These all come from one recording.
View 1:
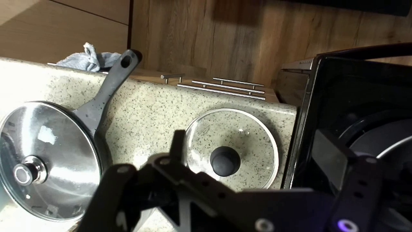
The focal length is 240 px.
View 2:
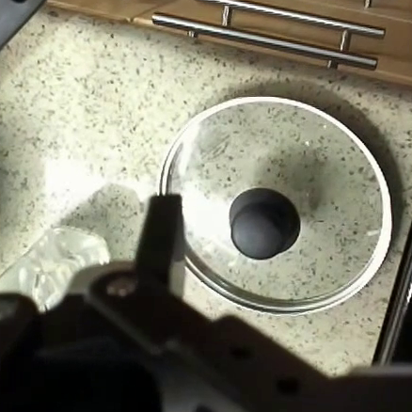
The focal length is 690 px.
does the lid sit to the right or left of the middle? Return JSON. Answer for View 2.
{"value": "right"}

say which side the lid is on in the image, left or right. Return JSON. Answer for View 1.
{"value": "left"}

